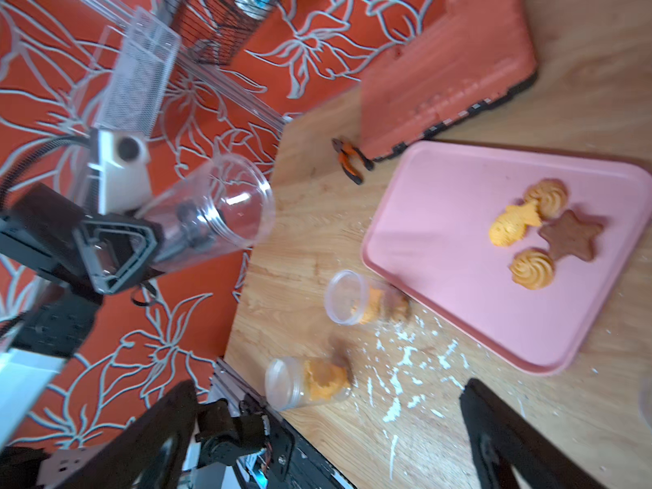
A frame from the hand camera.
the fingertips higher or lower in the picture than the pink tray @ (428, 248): lower
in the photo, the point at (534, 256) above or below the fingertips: above
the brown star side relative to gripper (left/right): right
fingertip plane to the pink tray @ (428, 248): 30 centimetres
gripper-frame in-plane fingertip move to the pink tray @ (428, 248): right by 15 centimetres, then down by 11 centimetres
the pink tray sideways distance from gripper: right by 15 centimetres
